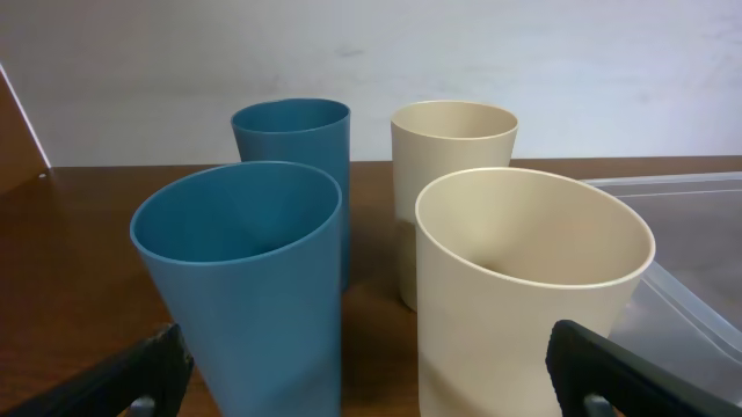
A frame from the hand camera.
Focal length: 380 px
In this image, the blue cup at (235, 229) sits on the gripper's left.
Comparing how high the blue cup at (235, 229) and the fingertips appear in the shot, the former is higher.
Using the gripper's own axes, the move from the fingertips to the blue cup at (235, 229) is 0.075 m to the left, 0.030 m down and 0.111 m forward.
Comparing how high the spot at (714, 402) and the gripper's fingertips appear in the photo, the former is lower.
